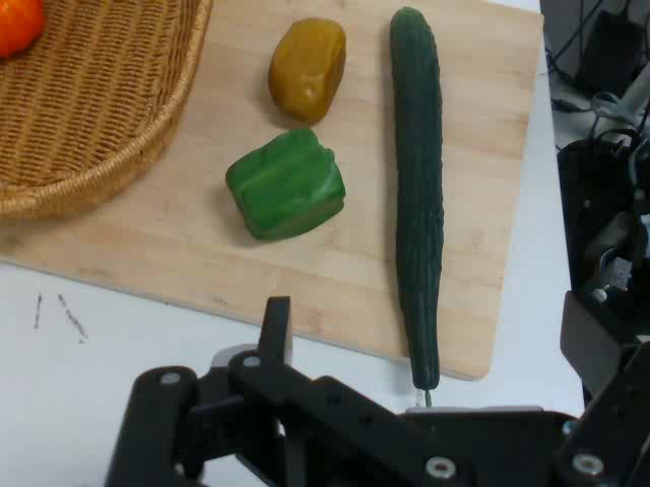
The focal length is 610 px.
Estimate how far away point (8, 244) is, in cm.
45.7
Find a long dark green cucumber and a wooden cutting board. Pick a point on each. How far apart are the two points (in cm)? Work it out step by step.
Long dark green cucumber: pixel (413, 53), depth ≈ 50.3 cm
Wooden cutting board: pixel (170, 240), depth ≈ 46.2 cm
Difference in the image plane ≈ 24.3 cm
Depth difference = 50.3 - 46.2 = 4.1 cm
Total distance = sqrt(difference in the image plane^2 + depth difference^2) = sqrt(24.3^2 + 4.1^2) = 24.6 cm
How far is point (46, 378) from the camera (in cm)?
42.2
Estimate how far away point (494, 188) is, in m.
0.492
